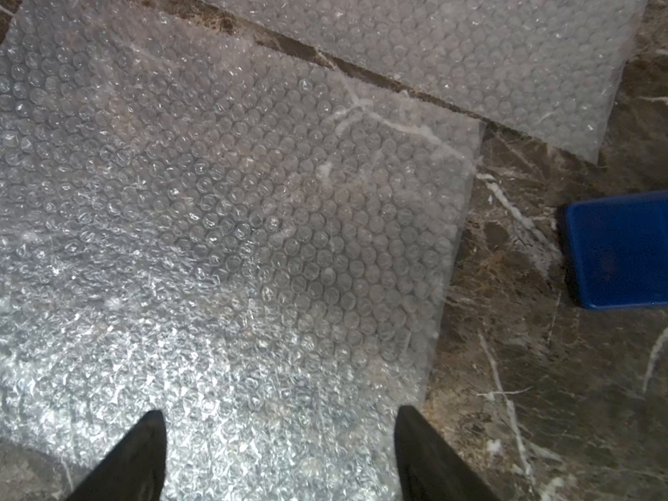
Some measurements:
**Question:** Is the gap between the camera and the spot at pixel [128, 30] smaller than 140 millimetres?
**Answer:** no

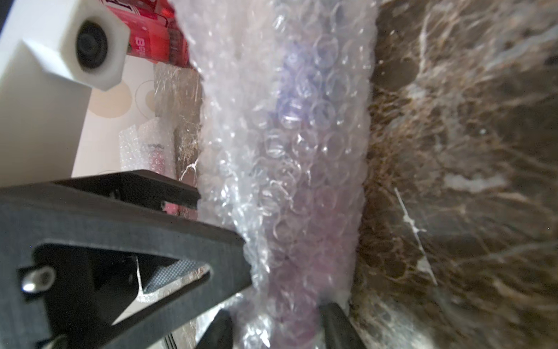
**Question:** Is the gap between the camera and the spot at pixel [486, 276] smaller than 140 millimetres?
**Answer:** yes

